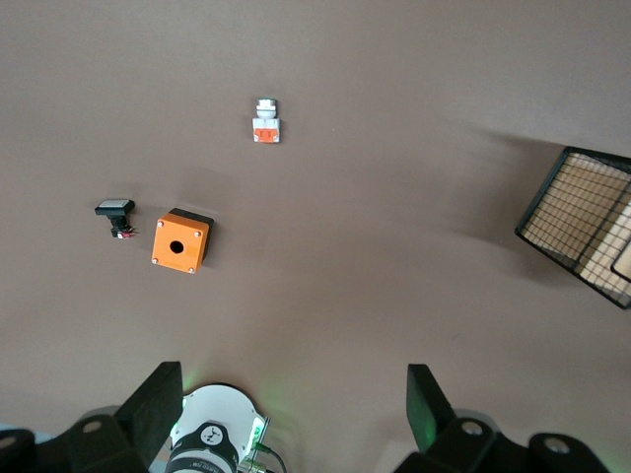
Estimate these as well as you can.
Q: Next, the distance between point <30, 328> and the basket at <582, 227>. Round it.
A: 95 cm.
Q: Next, the distance between point <225, 445> and point <453, 421>. Round it.
A: 67 cm.
Q: Next, the distance between point <61, 193> and point <405, 369>. Round it.
A: 69 cm.
Q: Next, the distance between point <543, 391> and point <142, 105>. Round it.
A: 90 cm.
Q: how far away is the basket at <582, 227> from the camera in this shot
Round it.
A: 51 cm.
Q: What is the distance between the camera and point <453, 421>? Round it.
A: 11 cm.
